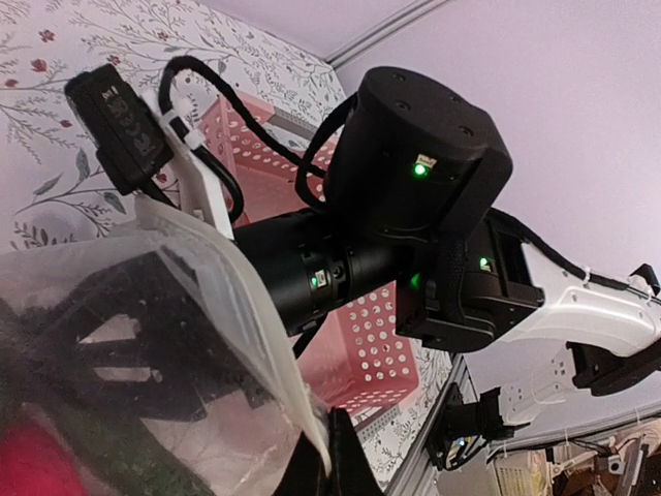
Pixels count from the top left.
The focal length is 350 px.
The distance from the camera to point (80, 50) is 23.4 cm.
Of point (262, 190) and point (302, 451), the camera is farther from point (262, 190).
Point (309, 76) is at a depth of 60.4 cm.
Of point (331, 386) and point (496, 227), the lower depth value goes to point (496, 227).
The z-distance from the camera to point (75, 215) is 20.6 cm.
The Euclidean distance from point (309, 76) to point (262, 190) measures 33.4 cm.
